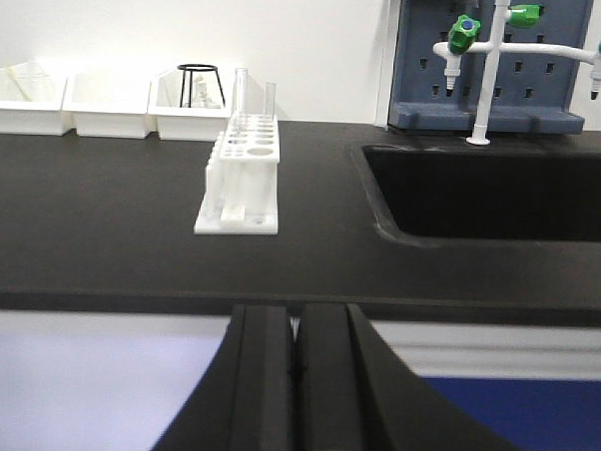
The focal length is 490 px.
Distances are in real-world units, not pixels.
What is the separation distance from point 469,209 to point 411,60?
353mm

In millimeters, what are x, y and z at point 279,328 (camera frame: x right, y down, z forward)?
(-5, 23, 109)

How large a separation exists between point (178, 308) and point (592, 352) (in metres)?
0.427

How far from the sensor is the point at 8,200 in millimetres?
656

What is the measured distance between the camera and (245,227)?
589 mm

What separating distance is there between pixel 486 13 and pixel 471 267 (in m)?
0.737

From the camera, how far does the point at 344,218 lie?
2.132ft

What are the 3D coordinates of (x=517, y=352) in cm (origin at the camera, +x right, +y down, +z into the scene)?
(22.5, 13.2, 52.4)

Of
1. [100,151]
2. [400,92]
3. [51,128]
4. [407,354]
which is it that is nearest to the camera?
[407,354]

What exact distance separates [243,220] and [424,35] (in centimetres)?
71.0

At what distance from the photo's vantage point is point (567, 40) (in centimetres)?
108.1

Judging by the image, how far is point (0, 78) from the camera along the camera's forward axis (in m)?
0.959

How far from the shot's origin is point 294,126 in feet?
3.622

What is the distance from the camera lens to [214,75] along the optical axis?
1.014 metres

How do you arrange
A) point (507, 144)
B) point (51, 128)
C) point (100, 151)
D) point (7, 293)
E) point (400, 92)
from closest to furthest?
point (7, 293) < point (100, 151) < point (51, 128) < point (507, 144) < point (400, 92)

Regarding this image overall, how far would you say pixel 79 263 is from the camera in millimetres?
511

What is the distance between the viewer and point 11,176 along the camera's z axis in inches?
29.14

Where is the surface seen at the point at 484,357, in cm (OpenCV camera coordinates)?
(19.2, 13.8, 52.6)

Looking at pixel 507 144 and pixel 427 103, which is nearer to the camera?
pixel 507 144

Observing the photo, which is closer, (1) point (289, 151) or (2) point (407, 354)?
(2) point (407, 354)

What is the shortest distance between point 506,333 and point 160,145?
26.68 inches

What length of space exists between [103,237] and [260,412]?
0.529m

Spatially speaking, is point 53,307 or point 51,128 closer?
point 53,307
